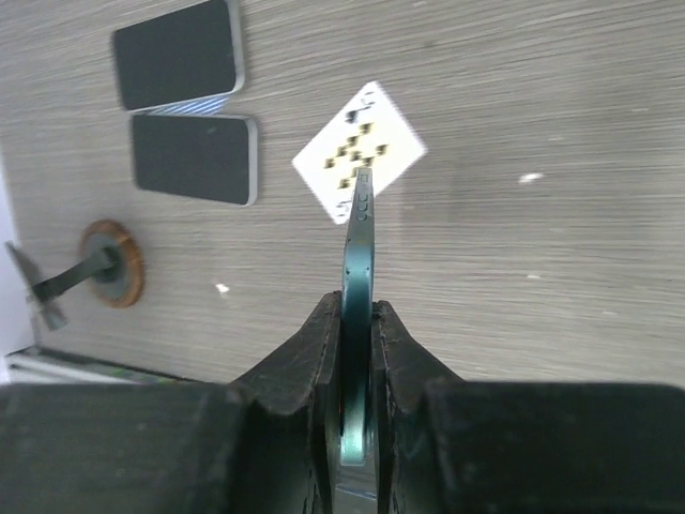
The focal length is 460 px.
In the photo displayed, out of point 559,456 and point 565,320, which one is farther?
point 565,320

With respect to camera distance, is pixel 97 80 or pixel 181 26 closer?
pixel 181 26

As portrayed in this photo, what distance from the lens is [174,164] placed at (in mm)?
415

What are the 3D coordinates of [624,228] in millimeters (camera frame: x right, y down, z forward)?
(166, -17, 262)

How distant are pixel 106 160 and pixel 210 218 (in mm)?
141

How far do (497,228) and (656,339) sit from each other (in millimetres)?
115

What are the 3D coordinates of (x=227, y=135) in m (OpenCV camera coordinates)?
(-0.092, -0.098, 0.378)

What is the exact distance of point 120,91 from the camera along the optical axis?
42.9 cm

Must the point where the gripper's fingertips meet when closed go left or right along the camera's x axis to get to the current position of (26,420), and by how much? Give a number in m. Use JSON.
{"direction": "left", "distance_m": 0.028}

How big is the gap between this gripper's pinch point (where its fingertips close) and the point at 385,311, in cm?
1.9

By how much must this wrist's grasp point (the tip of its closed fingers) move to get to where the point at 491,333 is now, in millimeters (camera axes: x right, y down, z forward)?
(98, 35, 165)

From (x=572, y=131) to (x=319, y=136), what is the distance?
174 mm

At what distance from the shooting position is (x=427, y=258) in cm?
32.6

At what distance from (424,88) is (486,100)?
0.138 ft

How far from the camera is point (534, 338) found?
30.0 cm

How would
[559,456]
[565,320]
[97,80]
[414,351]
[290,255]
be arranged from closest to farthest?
[559,456], [414,351], [565,320], [290,255], [97,80]

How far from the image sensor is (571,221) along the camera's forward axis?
0.275 metres

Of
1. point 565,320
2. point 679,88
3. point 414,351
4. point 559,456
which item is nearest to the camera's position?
point 559,456

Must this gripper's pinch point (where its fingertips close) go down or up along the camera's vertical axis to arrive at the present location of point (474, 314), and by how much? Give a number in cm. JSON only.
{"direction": "down", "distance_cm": 2.2}

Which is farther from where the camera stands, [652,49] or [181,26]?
[181,26]

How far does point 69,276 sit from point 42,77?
0.210 metres

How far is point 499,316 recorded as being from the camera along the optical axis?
30.9cm

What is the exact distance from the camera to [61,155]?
0.502 m

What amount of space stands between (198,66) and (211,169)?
0.268 ft

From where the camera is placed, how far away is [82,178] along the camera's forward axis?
0.493 meters

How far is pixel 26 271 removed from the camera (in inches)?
16.70

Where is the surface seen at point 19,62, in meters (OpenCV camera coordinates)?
(-0.339, -0.205, 0.503)
